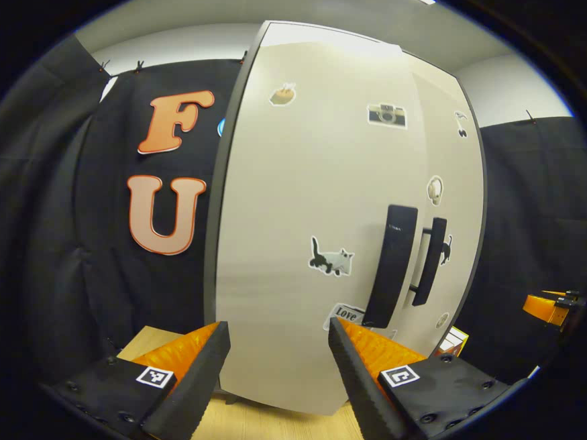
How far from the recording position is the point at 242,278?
29.8 centimetres

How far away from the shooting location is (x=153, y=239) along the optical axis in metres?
0.688

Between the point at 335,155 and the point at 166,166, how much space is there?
2.235 feet

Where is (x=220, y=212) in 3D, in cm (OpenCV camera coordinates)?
(-10.6, -1.2, 29.9)

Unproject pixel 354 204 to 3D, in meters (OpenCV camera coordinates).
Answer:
(0.084, -0.025, 0.285)

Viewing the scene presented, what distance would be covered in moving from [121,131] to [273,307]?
101.5 cm

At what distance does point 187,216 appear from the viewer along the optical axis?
704 millimetres

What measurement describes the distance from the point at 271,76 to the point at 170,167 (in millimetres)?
583

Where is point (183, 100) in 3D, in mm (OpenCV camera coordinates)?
(-467, -604, 710)

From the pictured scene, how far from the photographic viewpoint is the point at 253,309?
0.300m

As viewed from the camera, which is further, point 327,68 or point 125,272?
point 125,272

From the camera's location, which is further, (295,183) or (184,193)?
(184,193)

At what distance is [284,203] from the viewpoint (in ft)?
0.964

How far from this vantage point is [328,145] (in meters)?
0.287

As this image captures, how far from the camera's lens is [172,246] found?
702 millimetres

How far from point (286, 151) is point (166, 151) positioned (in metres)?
0.650

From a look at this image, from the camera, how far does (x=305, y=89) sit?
0.947 feet

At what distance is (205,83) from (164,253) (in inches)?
34.32

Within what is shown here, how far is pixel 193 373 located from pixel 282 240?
0.772ft

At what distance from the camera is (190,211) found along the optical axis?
2.315 ft
